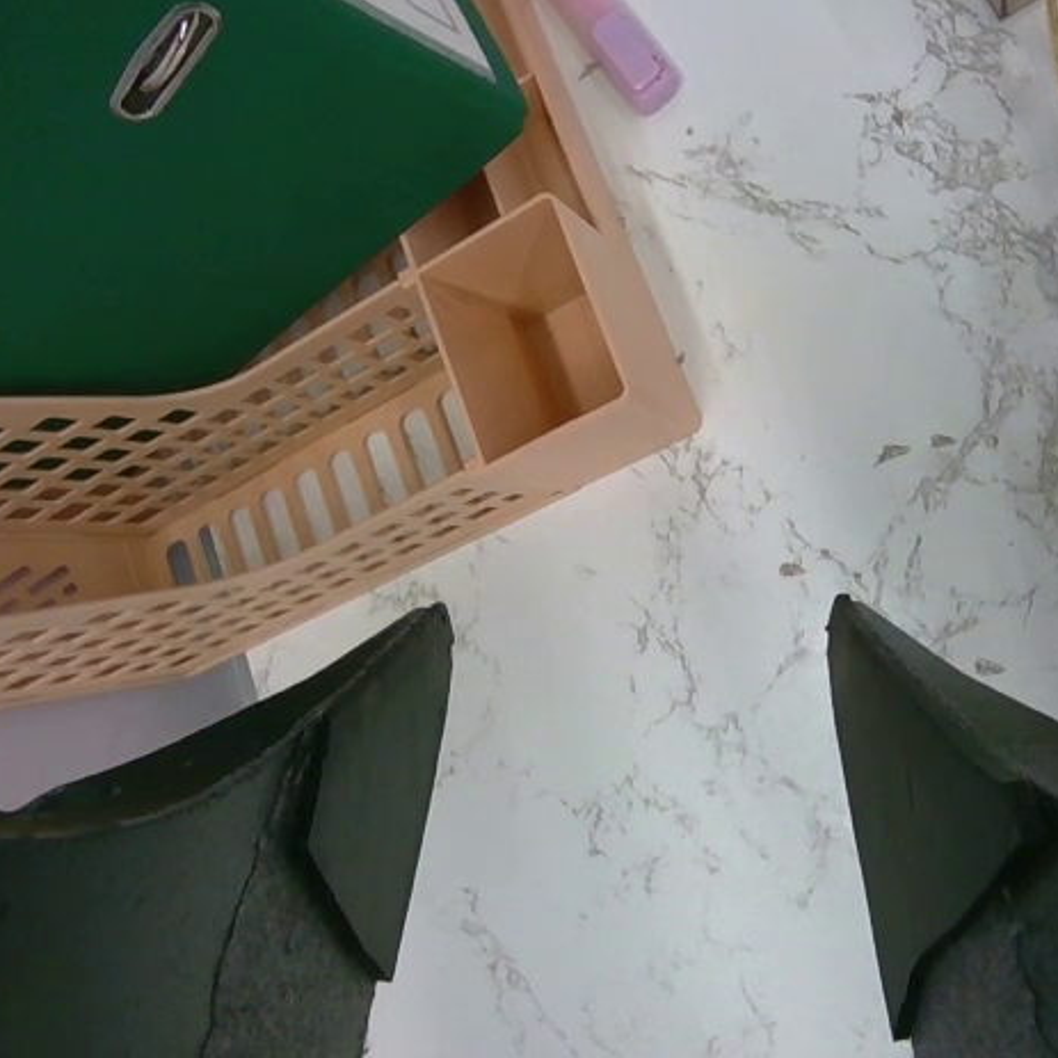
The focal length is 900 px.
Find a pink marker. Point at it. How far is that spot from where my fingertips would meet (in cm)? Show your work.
Where the fingertips would meet: at (635, 625), depth ≈ 14.9 cm
Pink marker: at (595, 12), depth ≈ 40.1 cm
Ahead = object depth - fingertip depth = 40.1 - 14.9 = 25.2 cm
Right of the fingertips ≈ -2.1 cm
Down from the fingertips ≈ -24.4 cm
Distance = √(ahead² + right² + down²) = √(25.2² + (-2.1)² + (-24.4)²) = 35.1 cm
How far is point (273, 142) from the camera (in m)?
0.270
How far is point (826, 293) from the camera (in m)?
0.375
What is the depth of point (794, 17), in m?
0.384
